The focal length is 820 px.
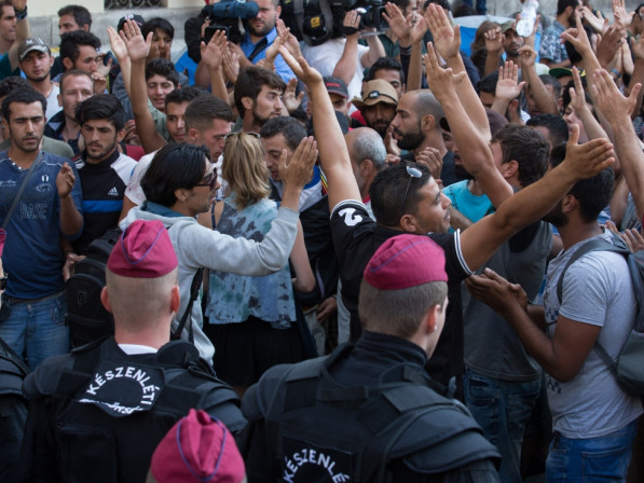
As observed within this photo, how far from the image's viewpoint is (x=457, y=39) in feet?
16.4

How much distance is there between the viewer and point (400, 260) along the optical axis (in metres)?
2.39

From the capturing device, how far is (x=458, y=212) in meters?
4.41

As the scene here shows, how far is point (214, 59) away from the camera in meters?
6.57

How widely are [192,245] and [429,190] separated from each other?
1.09 metres

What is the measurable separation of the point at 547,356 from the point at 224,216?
1.90 metres

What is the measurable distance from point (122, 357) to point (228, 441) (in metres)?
0.85

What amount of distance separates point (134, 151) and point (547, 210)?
4.03 m

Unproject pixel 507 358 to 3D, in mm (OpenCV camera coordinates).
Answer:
(905, 571, 3972)

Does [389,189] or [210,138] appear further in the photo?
[210,138]

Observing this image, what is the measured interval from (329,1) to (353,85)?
1.01 metres

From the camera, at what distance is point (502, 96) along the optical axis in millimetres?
5957

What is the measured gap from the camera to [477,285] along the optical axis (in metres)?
3.59

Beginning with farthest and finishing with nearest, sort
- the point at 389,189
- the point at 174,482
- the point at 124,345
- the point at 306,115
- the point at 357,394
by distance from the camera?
the point at 306,115 → the point at 389,189 → the point at 124,345 → the point at 357,394 → the point at 174,482

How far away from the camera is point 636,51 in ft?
21.0

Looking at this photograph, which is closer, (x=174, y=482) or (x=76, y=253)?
(x=174, y=482)

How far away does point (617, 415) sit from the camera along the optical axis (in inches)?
137

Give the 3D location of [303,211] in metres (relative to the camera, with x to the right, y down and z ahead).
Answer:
(-0.11, -0.18, 5.01)

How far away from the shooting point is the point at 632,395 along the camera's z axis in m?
3.51

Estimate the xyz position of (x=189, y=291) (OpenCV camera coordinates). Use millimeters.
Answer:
(-609, 230, 3784)

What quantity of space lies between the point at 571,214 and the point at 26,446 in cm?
241

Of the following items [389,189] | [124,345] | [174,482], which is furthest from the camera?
[389,189]

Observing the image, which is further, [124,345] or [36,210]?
[36,210]
